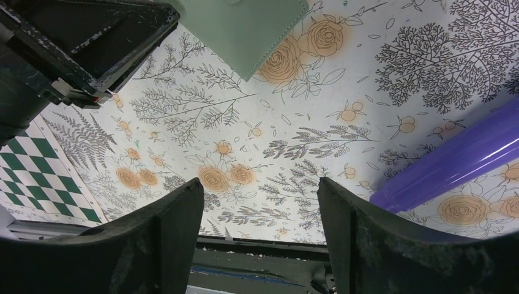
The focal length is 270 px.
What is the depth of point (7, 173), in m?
0.50
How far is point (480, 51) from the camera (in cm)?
17.3
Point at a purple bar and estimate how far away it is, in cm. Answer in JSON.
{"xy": [481, 149], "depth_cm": 17.9}
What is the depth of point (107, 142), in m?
0.35
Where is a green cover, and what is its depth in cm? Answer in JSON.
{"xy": [242, 27], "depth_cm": 20.0}
